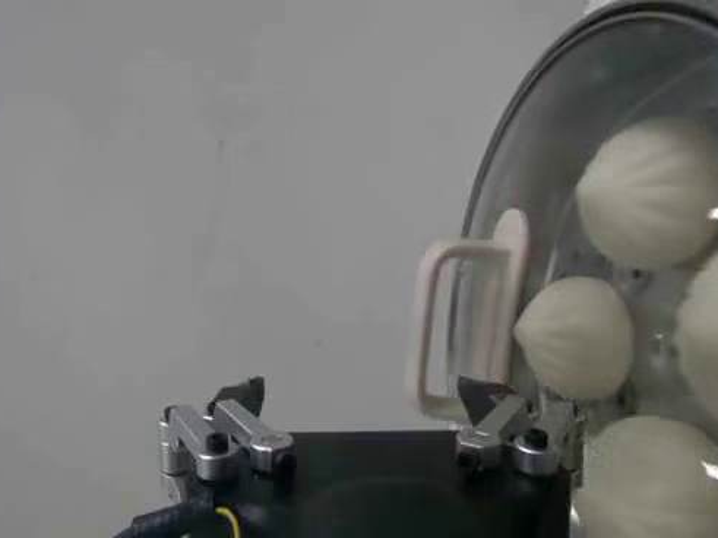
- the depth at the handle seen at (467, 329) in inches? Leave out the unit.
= 14.3
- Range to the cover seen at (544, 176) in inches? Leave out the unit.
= 13.1
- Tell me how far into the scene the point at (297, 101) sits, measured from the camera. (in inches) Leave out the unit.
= 22.5
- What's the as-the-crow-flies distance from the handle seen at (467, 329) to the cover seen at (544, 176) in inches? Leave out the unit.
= 4.8
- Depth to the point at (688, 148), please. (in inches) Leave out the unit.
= 8.9
